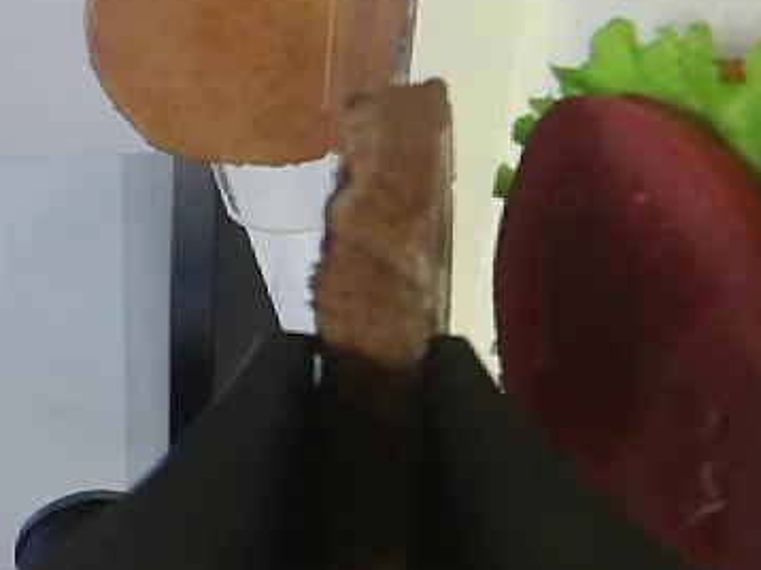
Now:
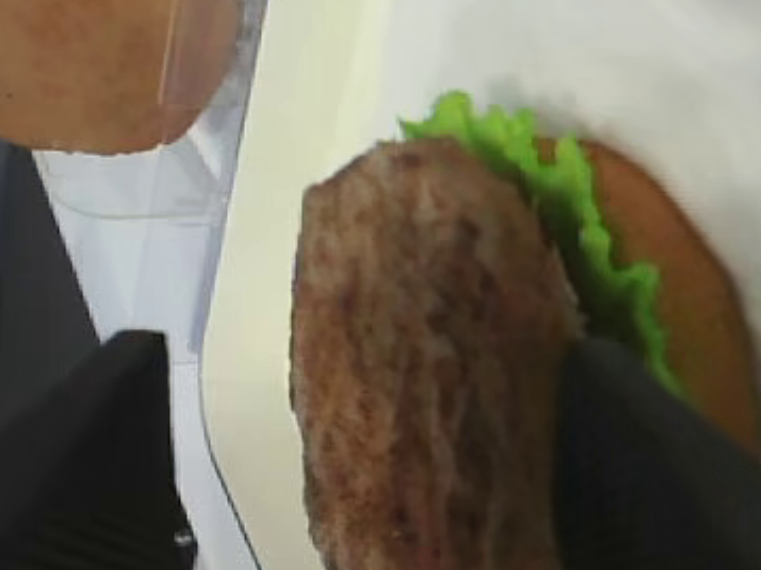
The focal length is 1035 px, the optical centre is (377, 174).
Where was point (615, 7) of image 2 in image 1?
out of view
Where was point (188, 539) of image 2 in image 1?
out of view
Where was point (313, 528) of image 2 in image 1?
hidden
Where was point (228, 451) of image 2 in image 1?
hidden
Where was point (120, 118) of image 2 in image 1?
[286, 125]
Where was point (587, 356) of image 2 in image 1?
on the gripper
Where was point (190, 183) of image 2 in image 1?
hidden
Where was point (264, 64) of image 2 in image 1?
[422, 45]
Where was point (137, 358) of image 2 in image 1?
on the gripper
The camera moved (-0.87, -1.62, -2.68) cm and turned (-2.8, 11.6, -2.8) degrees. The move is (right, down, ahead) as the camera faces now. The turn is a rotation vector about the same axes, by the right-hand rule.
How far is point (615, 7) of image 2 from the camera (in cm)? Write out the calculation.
Match in image 1: out of view, so can't triangulate
Depth ≈ 18.9 cm
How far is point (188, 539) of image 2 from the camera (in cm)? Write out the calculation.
Match in image 1: out of view, so can't triangulate
Depth ≈ 46.2 cm
